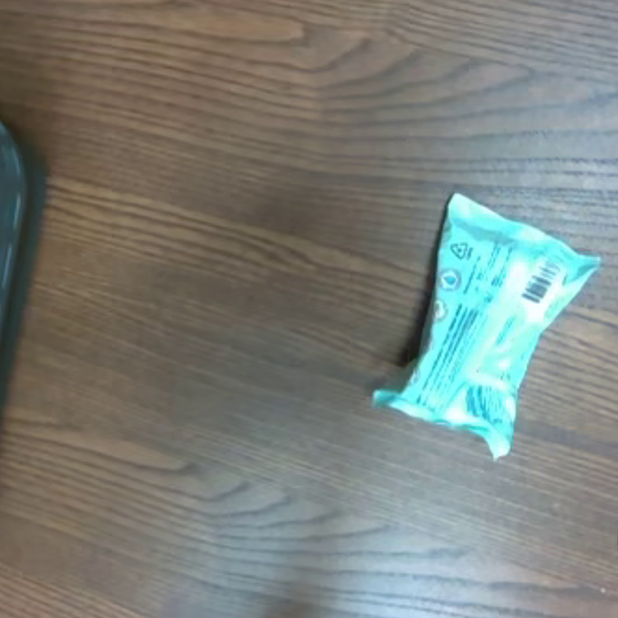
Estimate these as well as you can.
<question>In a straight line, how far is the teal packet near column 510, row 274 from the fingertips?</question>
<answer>263 mm</answer>
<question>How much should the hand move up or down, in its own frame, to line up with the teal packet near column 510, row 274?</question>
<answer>down: 65 mm</answer>
